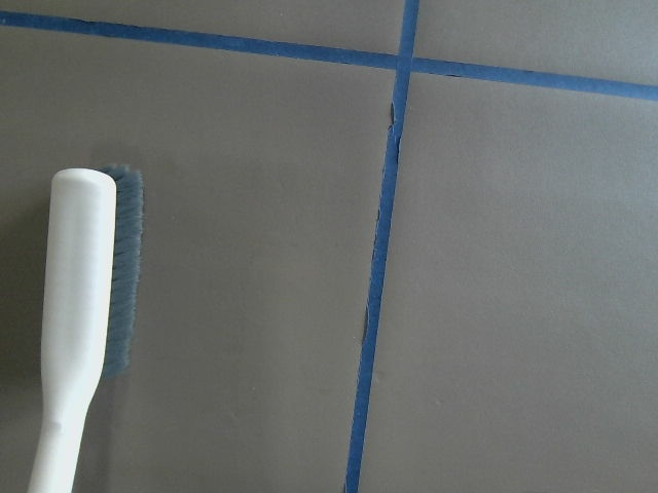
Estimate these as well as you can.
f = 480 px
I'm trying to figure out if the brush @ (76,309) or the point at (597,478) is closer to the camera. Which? brush @ (76,309)
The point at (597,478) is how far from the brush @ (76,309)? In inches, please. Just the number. 15
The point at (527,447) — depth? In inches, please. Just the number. 14
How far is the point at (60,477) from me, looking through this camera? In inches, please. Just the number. 11
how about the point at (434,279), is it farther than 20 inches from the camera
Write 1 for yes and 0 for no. 0
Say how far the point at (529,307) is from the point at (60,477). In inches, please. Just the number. 13
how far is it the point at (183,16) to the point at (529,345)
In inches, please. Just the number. 13
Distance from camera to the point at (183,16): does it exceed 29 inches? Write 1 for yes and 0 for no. 0
